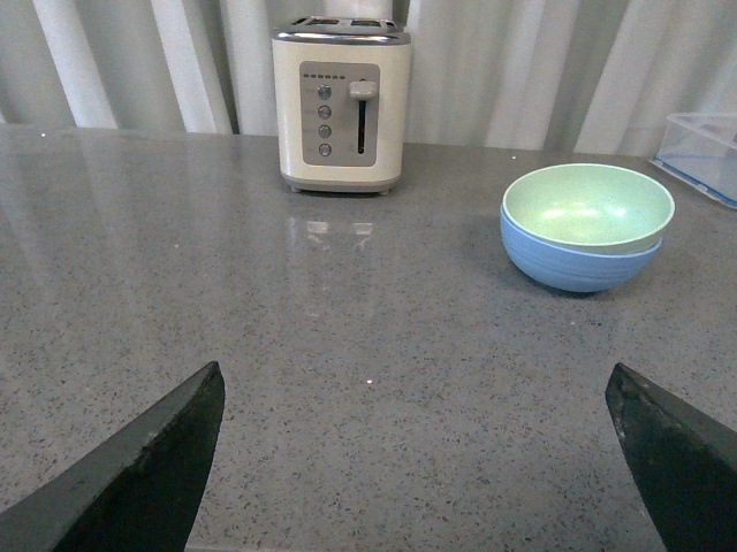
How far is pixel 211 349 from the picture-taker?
13.20 inches

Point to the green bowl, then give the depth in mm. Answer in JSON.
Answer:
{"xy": [587, 206], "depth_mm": 460}

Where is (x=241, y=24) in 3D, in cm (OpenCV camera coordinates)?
(-19.7, -40.1, 70.7)

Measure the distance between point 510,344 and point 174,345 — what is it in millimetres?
253

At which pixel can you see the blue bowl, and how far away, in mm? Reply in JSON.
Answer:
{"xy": [576, 262], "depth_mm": 365}

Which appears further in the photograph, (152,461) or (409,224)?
(409,224)

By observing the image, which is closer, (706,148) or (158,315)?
(158,315)

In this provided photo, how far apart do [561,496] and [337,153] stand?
1.380 feet

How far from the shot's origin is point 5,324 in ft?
1.144

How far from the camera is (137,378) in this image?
0.306 m

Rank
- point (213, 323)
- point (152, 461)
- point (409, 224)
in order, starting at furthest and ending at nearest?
point (409, 224), point (213, 323), point (152, 461)

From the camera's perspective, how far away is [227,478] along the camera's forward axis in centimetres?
24.7

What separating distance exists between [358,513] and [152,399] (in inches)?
5.96

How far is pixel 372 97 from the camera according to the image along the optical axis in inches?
19.26

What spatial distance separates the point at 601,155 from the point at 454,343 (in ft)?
2.033

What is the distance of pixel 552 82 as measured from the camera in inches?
28.93

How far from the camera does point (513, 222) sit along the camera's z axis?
39.2 centimetres

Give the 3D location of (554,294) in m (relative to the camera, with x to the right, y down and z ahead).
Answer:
(0.169, 0.011, 0.417)

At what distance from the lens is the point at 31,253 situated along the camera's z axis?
0.444 metres
